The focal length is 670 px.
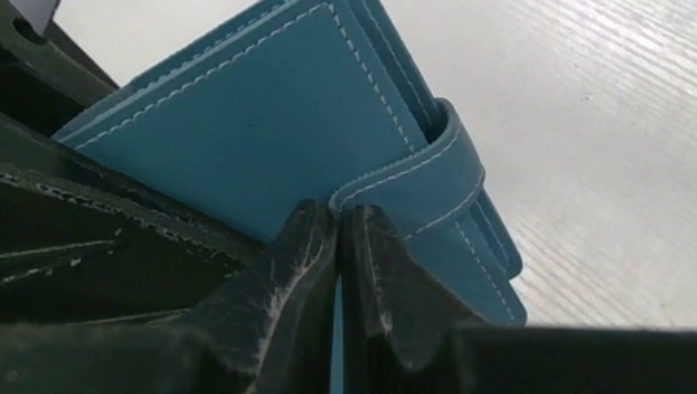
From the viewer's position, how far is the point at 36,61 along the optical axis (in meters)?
0.151

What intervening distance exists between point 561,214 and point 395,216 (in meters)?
0.244

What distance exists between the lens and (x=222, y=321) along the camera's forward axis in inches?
3.25

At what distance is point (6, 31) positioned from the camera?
0.150m

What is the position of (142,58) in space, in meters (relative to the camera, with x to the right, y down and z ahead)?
(-0.170, -0.115, 0.542)

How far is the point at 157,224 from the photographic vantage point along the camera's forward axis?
5.50 inches

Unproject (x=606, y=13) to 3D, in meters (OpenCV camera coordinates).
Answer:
(0.139, -0.099, 0.352)

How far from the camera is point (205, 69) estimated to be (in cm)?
13.3

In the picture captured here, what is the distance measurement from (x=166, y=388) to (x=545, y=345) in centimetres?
2.1

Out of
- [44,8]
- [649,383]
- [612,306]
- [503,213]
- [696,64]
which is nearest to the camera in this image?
[649,383]

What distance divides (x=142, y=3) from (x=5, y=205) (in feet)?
1.481

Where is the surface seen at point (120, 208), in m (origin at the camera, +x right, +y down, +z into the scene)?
(-0.046, 0.002, 0.136)

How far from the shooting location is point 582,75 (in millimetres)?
360

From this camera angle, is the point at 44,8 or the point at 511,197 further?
the point at 44,8

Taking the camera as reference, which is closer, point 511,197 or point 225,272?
point 225,272

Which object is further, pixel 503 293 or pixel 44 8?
pixel 44 8

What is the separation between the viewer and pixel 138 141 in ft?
0.459

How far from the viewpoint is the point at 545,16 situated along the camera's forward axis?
1.212 ft

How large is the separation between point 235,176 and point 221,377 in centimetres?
10.5

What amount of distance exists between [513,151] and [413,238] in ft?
0.803

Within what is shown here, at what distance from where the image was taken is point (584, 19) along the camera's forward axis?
1.176 feet

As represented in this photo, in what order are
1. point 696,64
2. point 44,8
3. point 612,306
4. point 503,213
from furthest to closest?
1. point 44,8
2. point 503,213
3. point 612,306
4. point 696,64
